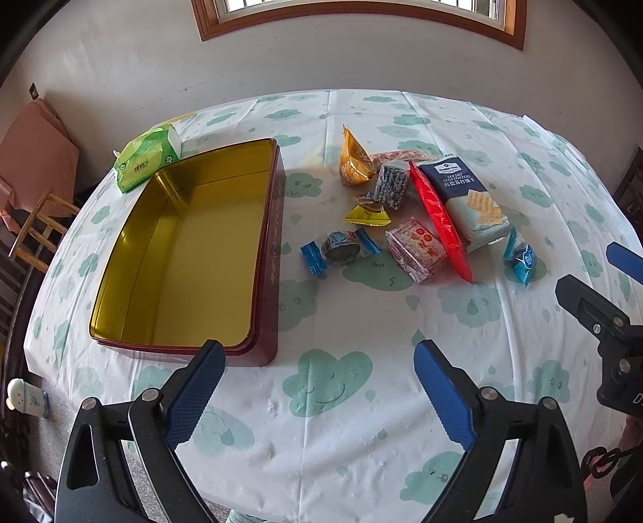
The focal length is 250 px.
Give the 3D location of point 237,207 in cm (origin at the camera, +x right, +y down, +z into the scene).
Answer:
(-9.5, -7.5, 26.7)

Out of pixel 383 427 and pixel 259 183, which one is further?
pixel 259 183

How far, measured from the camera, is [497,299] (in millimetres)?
180

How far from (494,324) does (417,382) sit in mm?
87

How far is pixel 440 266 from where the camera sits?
0.616ft

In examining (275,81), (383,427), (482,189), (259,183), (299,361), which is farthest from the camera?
(275,81)

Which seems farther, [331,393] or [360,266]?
[360,266]

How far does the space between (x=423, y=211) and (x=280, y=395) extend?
218 mm

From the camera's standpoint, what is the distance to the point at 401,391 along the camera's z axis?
15.6cm

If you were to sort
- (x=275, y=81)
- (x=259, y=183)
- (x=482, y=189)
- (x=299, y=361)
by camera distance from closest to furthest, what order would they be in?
(x=299, y=361) < (x=482, y=189) < (x=259, y=183) < (x=275, y=81)

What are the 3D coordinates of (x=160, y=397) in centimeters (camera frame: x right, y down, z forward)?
(-5.5, 4.3, 6.5)

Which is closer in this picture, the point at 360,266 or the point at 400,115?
the point at 360,266

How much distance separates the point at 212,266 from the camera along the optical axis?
0.748ft

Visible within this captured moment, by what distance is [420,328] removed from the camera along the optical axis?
0.585 feet

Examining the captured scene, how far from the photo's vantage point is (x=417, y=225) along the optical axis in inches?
7.94

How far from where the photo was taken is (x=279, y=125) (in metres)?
0.369

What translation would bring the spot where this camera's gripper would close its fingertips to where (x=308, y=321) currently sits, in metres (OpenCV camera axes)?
(-0.009, 0.003, 0.060)

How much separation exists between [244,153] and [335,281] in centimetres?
19.3

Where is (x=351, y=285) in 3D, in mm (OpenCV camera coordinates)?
(26, 10, 203)

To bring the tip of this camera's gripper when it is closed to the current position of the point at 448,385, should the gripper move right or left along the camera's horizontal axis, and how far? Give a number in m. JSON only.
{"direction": "right", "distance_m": 0.046}

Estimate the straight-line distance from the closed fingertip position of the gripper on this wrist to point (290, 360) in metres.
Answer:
0.059

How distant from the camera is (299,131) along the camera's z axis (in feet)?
1.145

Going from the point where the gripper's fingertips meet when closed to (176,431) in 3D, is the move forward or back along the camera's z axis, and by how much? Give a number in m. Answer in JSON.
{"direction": "back", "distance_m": 0.071}

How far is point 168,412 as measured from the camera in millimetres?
60

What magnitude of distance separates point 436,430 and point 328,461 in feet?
0.259

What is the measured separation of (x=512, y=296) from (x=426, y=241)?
10.3 cm

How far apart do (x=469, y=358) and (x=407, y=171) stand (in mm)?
167
